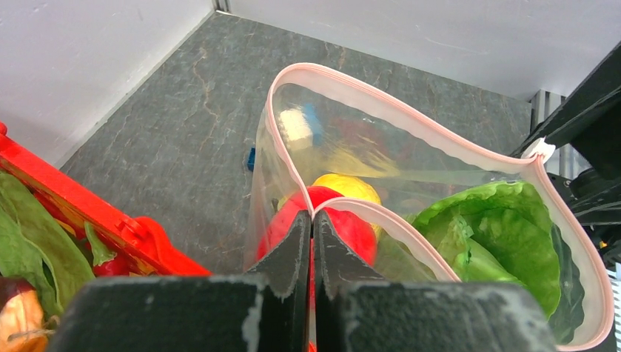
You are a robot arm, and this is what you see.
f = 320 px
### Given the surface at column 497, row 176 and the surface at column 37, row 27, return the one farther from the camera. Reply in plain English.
The surface at column 37, row 27 is deeper.

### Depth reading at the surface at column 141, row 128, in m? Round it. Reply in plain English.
About 0.55 m from the camera.

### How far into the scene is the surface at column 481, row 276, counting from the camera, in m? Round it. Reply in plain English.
About 0.16 m from the camera.

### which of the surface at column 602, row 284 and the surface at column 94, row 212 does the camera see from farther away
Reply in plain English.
The more distant is the surface at column 94, row 212.

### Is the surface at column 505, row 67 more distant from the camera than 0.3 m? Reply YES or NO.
YES

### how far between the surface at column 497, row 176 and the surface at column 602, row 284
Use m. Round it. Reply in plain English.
They're about 0.07 m apart.

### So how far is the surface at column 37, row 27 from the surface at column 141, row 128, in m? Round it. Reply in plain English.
My estimate is 0.18 m.

